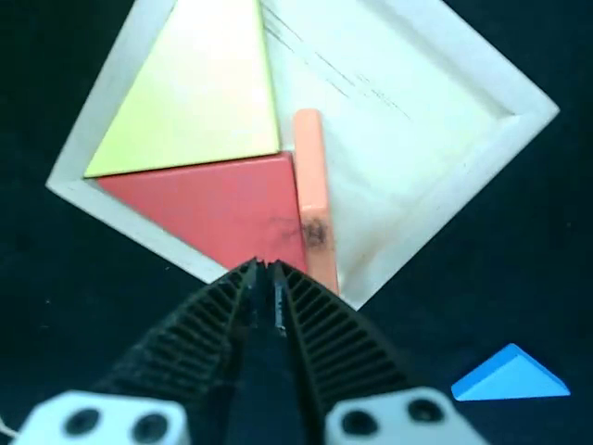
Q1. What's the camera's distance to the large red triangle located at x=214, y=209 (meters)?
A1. 0.152

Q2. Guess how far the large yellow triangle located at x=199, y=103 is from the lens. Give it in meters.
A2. 0.137

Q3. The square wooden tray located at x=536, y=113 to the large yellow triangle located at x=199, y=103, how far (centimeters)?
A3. 11.0

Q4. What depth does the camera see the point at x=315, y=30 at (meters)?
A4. 0.130

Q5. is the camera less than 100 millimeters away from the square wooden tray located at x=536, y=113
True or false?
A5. False.

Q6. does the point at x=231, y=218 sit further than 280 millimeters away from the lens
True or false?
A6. False.

